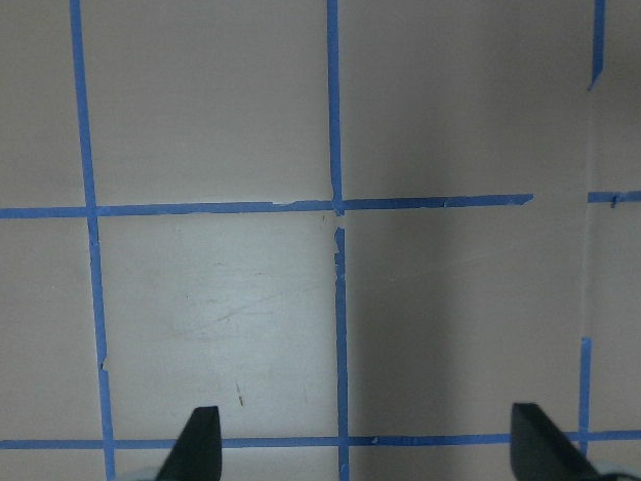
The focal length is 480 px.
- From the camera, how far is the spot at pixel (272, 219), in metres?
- 0.460 metres
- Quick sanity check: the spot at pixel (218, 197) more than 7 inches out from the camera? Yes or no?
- yes
